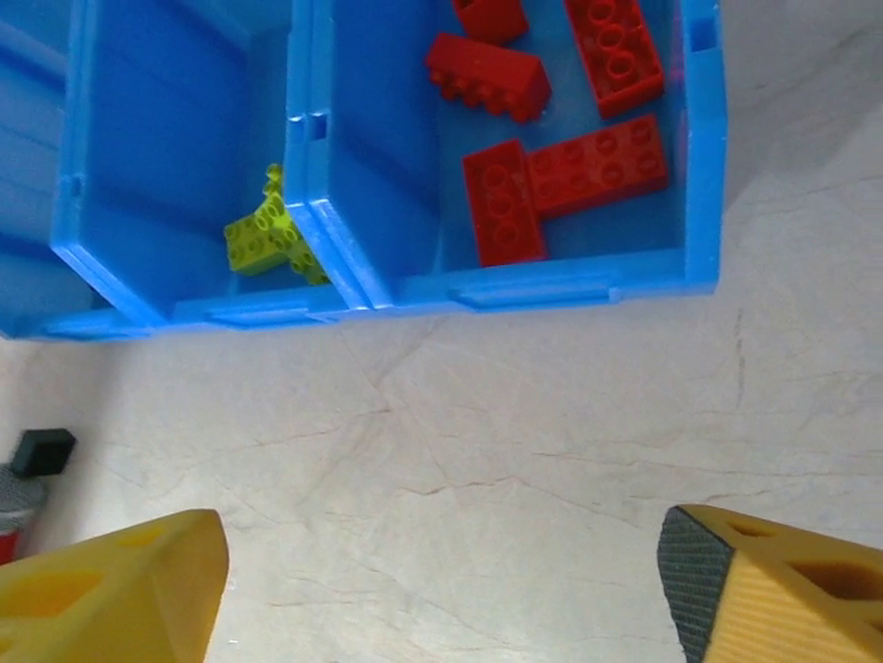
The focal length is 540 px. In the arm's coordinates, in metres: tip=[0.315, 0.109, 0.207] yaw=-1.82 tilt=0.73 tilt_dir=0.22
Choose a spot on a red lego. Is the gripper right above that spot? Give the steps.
Red lego: at (621, 58)
Spot straight below the gripper: (586, 465)
Gap right in the image ≈ 0.032 m
Gap up in the image ≈ 0.196 m
Image right, in the arm's axes = (cos(yaw), sin(yaw)) = (cos(-1.82), sin(-1.82)) = (-0.247, -0.969)
Image up, in the arm's axes = (-sin(yaw), cos(yaw)) = (0.969, -0.247)
Move = gap right × image right + gap up × image up = 0.032 × (-0.247, -0.969) + 0.196 × (0.969, -0.247) = (0.182, -0.079) m
Target = tip + move = (0.315, 0.109) + (0.182, -0.079) = (0.497, 0.030) m
Length of the move = √(0.182² + (-0.079)²) = 0.198 m
Lined up (within 0.02 m)? 0.198 ≥ 0.02, so no
